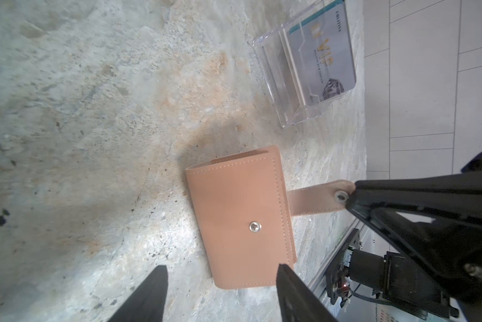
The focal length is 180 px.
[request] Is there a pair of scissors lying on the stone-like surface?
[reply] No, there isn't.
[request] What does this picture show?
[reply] A tan leather-like case with its strap undone lies on a mottled stone-like surface near a clear plastic holder of cards, with black robot parts at the right and dark gripper fingers at the bottom edge.
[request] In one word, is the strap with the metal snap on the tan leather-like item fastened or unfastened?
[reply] Unfastened
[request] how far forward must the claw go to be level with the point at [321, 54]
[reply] 18.5 cm
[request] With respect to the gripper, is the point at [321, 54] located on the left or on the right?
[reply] right
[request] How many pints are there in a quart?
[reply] Two pints
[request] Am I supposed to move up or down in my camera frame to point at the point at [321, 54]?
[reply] up
